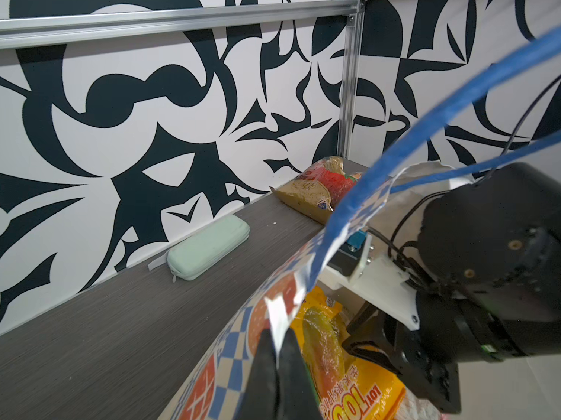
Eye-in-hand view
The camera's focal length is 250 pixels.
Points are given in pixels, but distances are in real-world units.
What's the distance between the spot at pixel (x=254, y=264) and the spot at pixel (x=539, y=124)? Tell me briefly. Looks like 659 mm.
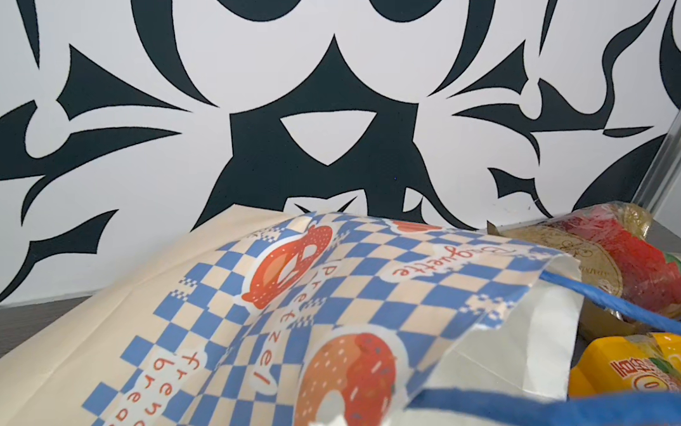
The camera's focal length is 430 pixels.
What's the distance between the spot at pixel (x=48, y=214) and the spot at pixel (x=340, y=86)? Tell me briefly. Looks like 344 mm.
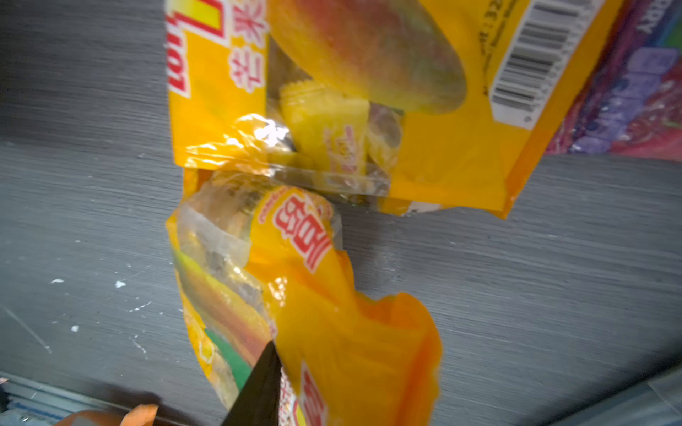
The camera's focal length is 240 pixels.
What's the distance between the spot at pixel (x=101, y=384) and the spot at pixel (x=454, y=143)? Tell me briefly. Looks like 450 mm.
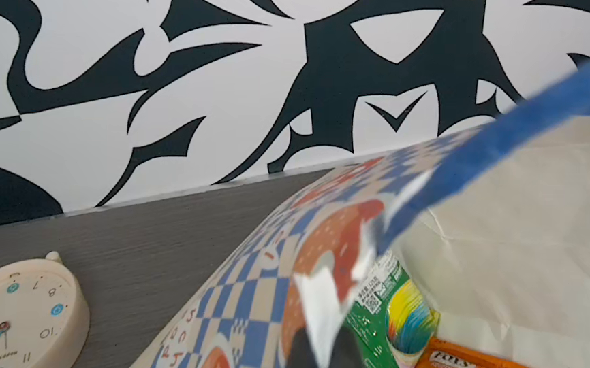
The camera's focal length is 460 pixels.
What's the distance between the spot at pixel (x=406, y=110) and the spot at pixel (x=69, y=0)? Tell me briefly. Looks like 420 mm.
